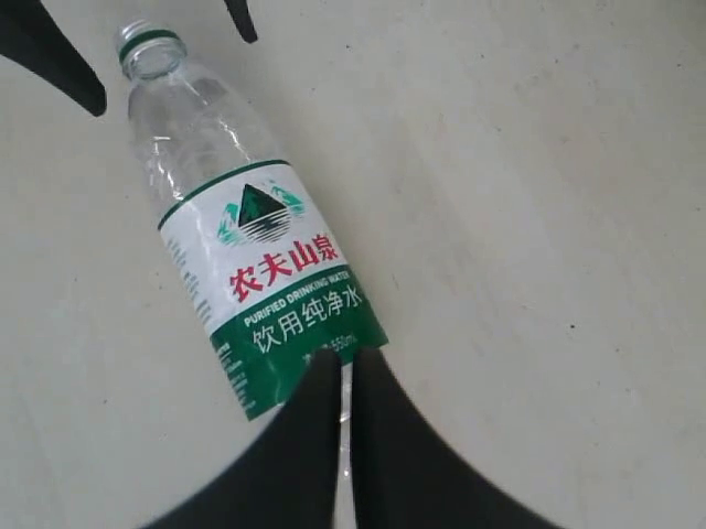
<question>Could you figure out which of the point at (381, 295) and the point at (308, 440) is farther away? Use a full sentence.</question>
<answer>Measured from the camera, the farther of the point at (381, 295) and the point at (308, 440) is the point at (381, 295).</answer>
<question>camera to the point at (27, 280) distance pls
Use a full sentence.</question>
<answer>Relative to the camera, the point at (27, 280) sits at a depth of 28.6 cm.</answer>
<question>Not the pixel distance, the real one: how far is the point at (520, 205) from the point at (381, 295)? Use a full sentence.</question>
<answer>The 3D distance between the point at (520, 205) and the point at (381, 295) comes to 8.0 cm.</answer>
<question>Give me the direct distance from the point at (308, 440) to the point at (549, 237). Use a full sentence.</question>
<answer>The 3D distance between the point at (308, 440) and the point at (549, 237) comes to 20.8 cm.</answer>
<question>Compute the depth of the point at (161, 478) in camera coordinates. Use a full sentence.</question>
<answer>The range from the camera to the point at (161, 478) is 25.9 cm.</answer>
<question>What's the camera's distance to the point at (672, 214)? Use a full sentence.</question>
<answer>Along the camera's viewing axis, the point at (672, 214) is 25.5 cm out.</answer>
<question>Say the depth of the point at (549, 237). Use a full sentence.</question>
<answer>The point at (549, 237) lies at roughly 25.9 cm from the camera.</answer>
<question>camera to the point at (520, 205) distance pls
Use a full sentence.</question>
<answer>The picture puts the point at (520, 205) at a depth of 26.3 cm.</answer>
